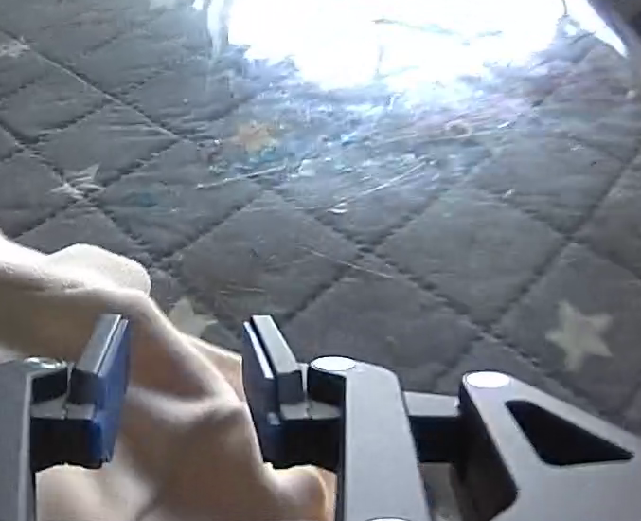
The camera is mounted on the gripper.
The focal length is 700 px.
quick q: the spot at pixel (x=293, y=222) under 13 in from the cam? Yes or no?
Yes.
Who's farther from the camera here, the spot at pixel (x=441, y=221) or the spot at pixel (x=560, y=363)?
The spot at pixel (x=441, y=221).
Estimate the true distance between the spot at pixel (x=560, y=363) and the spot at pixel (x=293, y=222). Measure in inches.
Around 4.5 in.
Give the depth of the spot at pixel (x=370, y=159) relative to the camera. Measure in inches.
Around 11.6 in.
which is deeper the spot at pixel (x=586, y=289) or the spot at pixel (x=343, y=134)
The spot at pixel (x=343, y=134).
